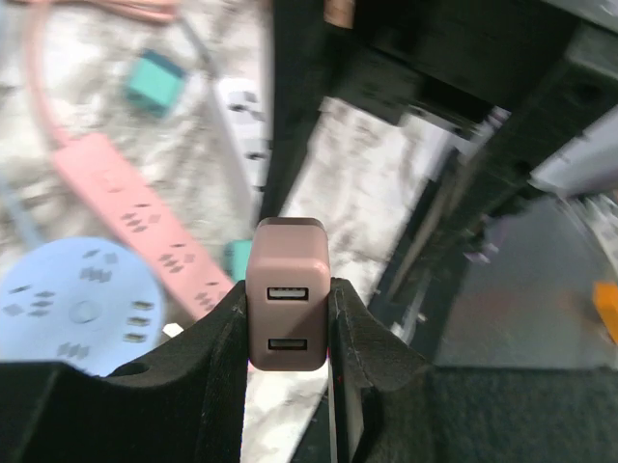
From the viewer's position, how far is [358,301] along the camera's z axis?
0.384 feet

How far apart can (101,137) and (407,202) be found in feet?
1.243

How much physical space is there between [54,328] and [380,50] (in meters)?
0.266

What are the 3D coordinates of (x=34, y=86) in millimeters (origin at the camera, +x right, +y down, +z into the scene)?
(-218, -115, 331)

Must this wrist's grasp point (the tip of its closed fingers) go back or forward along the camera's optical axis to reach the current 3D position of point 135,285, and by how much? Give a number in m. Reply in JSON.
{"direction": "forward", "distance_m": 0.165}

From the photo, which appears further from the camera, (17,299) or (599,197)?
(599,197)

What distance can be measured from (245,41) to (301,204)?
0.193 meters

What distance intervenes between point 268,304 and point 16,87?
0.322 meters

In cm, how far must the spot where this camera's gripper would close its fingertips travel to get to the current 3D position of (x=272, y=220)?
2.5

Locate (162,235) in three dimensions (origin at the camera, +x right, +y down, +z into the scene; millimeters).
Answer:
(-117, 4, 335)

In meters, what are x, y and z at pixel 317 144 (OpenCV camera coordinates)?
(0.010, -0.103, 0.494)

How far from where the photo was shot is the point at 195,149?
0.401 meters

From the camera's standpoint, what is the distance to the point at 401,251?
0.534 metres

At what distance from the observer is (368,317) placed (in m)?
0.106

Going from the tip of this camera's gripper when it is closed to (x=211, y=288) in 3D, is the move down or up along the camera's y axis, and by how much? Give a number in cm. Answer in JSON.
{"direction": "down", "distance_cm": 2.7}

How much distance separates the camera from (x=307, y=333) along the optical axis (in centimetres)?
13.0

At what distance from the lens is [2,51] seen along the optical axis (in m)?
0.325

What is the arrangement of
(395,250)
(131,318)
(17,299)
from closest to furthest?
1. (17,299)
2. (131,318)
3. (395,250)

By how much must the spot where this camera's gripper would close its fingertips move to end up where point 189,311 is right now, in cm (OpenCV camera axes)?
(-8.9, 4.4, 18.7)

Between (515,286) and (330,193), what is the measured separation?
376 mm

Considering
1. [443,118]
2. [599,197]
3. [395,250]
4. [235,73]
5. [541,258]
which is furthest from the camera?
[599,197]

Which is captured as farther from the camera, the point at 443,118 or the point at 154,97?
the point at 154,97

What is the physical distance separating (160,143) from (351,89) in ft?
0.806

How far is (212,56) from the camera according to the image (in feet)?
1.427

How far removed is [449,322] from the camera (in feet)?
1.810

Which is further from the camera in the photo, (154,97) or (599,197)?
(599,197)

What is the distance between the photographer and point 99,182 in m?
0.318
